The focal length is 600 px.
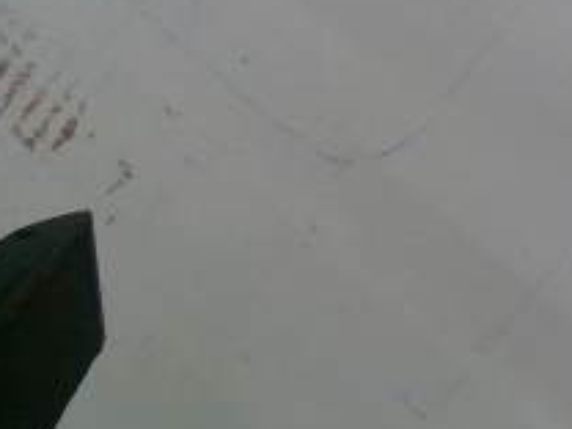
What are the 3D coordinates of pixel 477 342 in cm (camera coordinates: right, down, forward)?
(7.2, 4.8, 22.2)

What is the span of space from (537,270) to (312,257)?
8.5 cm

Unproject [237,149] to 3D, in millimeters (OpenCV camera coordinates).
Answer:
(-20, -27, 248)

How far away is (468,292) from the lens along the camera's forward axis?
225 millimetres

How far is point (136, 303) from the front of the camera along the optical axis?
0.25m

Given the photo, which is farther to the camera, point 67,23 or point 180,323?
point 67,23

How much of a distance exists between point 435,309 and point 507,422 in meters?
0.05

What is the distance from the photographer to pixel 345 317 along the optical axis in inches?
9.14

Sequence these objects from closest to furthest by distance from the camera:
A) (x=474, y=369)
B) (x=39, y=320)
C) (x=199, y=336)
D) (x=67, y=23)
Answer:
1. (x=39, y=320)
2. (x=474, y=369)
3. (x=199, y=336)
4. (x=67, y=23)

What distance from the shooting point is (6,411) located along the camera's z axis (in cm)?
7.2

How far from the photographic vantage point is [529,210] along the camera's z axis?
0.22 meters

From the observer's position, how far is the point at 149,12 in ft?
0.86

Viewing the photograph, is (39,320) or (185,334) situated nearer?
(39,320)

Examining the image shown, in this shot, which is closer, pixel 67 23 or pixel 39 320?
pixel 39 320

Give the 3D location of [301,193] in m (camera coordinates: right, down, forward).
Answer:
(0.006, -0.008, 0.241)

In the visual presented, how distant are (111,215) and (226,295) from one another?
0.06 m

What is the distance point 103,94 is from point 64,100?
0.71 inches

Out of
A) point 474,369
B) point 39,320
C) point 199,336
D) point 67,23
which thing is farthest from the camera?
point 67,23

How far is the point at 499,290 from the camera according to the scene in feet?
0.73

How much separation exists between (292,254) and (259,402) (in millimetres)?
59

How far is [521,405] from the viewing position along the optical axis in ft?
0.71

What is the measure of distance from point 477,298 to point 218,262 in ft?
0.34

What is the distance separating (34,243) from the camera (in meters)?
0.09
